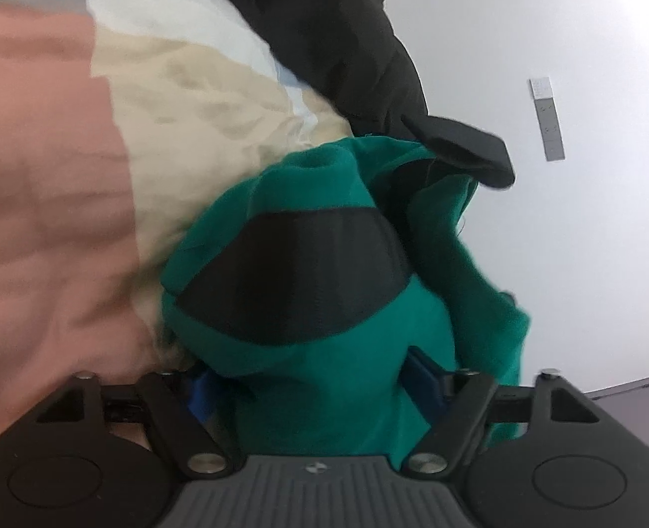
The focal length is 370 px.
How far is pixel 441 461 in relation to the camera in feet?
0.200

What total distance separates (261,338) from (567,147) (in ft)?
5.278

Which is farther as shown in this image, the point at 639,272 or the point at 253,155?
the point at 639,272

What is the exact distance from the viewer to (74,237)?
0.109m

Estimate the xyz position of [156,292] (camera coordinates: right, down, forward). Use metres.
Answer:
(-0.068, 0.012, 0.142)

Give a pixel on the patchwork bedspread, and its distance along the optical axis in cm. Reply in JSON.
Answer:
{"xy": [21, 191], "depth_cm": 8.9}

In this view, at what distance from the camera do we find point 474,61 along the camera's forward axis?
4.091 ft

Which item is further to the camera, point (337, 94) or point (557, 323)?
point (557, 323)

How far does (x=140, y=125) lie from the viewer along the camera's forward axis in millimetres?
138

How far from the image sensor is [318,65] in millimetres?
334

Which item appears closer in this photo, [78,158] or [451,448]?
[451,448]

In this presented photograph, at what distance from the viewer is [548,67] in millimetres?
1156

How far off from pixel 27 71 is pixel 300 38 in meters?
0.266

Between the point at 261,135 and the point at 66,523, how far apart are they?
0.813 ft

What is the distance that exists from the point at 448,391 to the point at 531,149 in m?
1.533

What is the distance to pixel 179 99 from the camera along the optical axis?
0.171m

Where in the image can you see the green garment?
(334,352)

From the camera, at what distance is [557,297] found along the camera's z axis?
1.481 m

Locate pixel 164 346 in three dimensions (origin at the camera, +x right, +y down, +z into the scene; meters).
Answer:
(-0.065, 0.033, 0.141)
